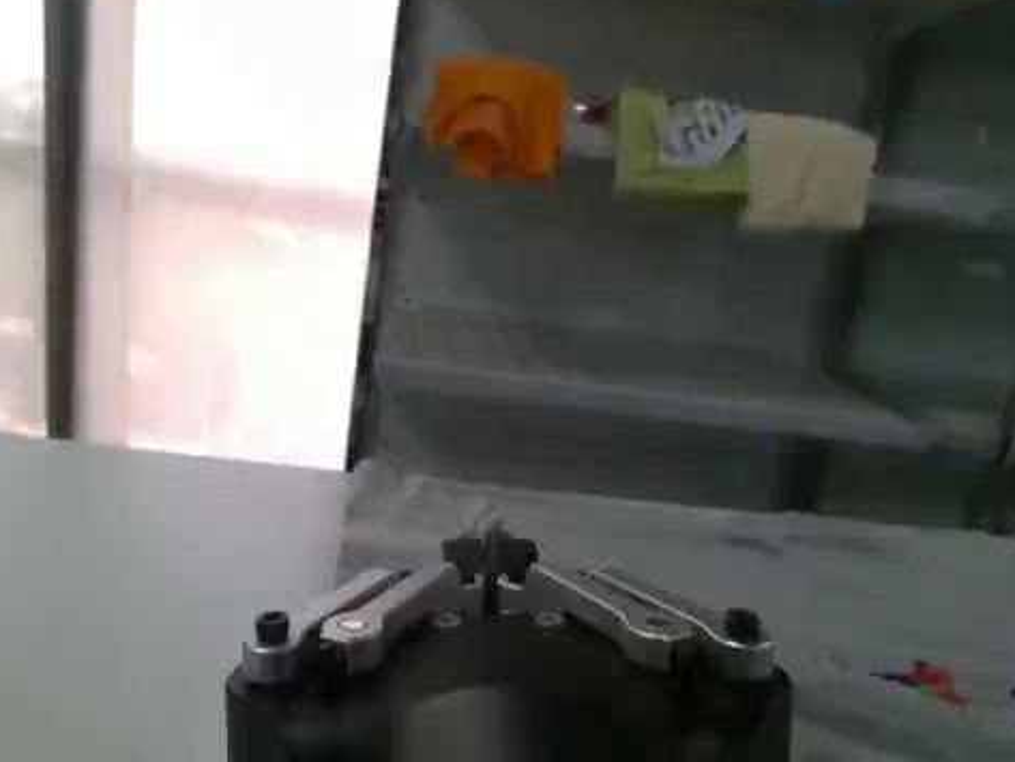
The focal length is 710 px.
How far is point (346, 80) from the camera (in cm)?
145.4
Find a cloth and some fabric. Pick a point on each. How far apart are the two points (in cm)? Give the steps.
Cloth: pixel (494, 119), depth ≈ 93.1 cm
Fabric: pixel (810, 153), depth ≈ 99.8 cm
Difference across the image ≈ 45.3 cm
Depth difference = 99.8 − 93.1 = 6.7 cm
Straight-line distance = √(difference across the image² + depth difference²) = √(45.3² + 6.7²) = 45.8 cm
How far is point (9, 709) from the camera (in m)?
0.264
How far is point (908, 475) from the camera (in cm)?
121.0
